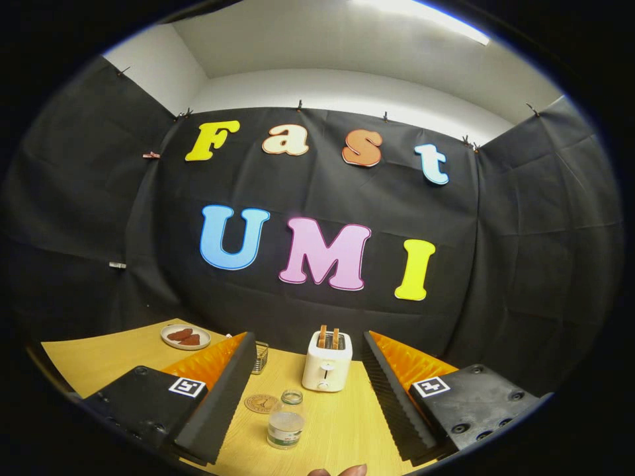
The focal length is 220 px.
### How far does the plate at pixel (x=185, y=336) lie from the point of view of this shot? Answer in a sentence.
From the lens, the plate at pixel (x=185, y=336) is about 626 millimetres away.

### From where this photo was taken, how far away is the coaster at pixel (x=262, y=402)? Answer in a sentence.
The camera sees the coaster at pixel (x=262, y=402) at a depth of 344 millimetres.

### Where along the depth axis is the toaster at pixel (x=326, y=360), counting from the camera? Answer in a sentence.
The toaster at pixel (x=326, y=360) lies at roughly 447 millimetres from the camera.

